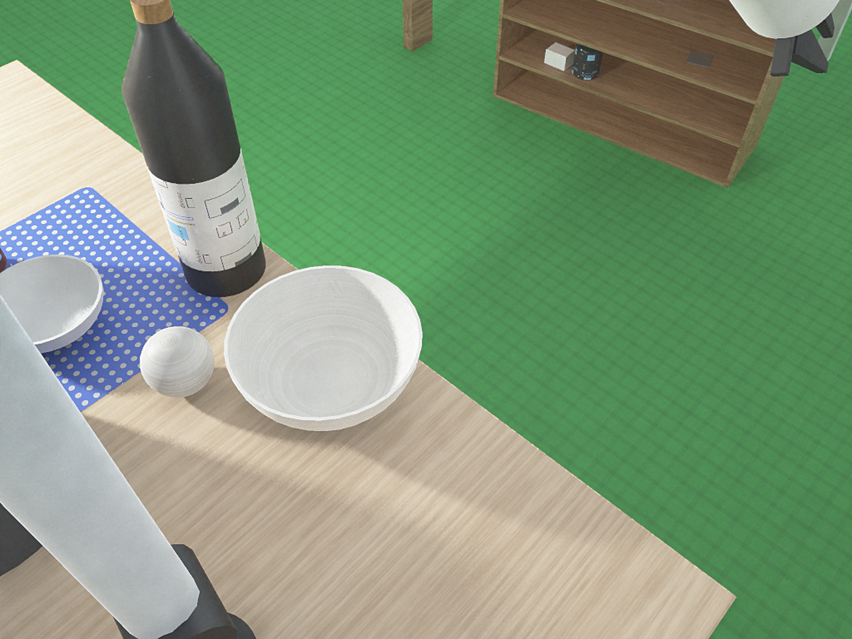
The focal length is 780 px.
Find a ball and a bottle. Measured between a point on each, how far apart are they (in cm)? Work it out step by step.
Ball: pixel (177, 362), depth ≈ 70.2 cm
Bottle: pixel (192, 153), depth ≈ 68.8 cm
Difference across the image ≈ 18.5 cm
Depth difference = 70.2 − 68.8 = 1.4 cm
Total distance = √(difference across the image² + depth difference²) = √(18.5² + 1.4²) = 18.6 cm
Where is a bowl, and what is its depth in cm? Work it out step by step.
Pixel: (324, 347)
Opposite edges: (224, 348), (420, 348)
Size in the image = 420 − 224 = 196 px
Actual size ≈ 17.8 cm
Distance = focal length × actual size ÷ size in the image = 780 × 17.8 ÷ 196 = 70.8 cm
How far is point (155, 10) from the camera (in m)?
0.61
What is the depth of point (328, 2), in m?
2.88
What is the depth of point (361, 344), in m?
0.78
